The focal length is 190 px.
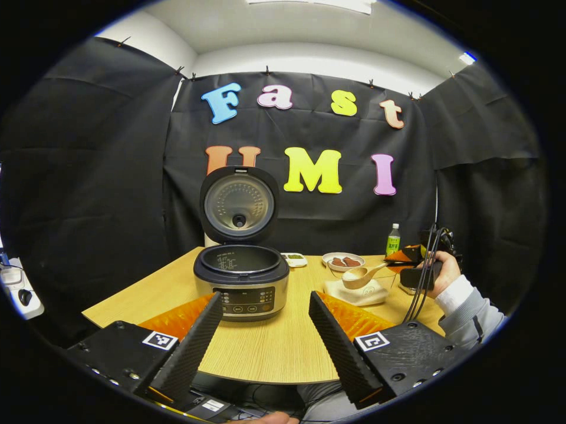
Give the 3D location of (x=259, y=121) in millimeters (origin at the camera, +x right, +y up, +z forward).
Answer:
(-128, 600, 969)

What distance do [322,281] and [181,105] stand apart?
1.346m

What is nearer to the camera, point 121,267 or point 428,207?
point 121,267

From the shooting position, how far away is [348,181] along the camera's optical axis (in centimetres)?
101.1

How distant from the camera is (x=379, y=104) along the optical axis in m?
0.957

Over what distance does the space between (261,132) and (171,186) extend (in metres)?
0.624

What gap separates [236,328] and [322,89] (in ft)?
4.659

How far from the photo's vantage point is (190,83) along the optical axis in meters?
0.891

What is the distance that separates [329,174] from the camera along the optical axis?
100.6 centimetres

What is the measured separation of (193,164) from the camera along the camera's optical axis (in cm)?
93.6

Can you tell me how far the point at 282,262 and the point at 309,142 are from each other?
0.828 m

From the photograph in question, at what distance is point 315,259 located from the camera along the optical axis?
32.35 inches

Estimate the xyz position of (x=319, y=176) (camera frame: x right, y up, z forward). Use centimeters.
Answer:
(20.4, 21.8, 100.5)

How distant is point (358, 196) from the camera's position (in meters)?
1.002

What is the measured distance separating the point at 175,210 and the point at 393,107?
1.596 meters

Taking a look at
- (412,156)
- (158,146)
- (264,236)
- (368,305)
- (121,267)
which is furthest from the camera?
(412,156)

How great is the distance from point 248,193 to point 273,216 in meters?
0.102

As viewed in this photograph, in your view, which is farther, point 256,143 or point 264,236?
point 256,143

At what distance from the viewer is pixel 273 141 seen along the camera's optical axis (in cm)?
98.3

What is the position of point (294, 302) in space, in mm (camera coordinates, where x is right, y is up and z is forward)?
(33, -271, 442)

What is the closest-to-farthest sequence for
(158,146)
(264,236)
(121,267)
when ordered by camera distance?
(264,236)
(121,267)
(158,146)

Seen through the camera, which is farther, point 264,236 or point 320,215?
point 320,215

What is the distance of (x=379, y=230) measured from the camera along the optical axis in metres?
0.985
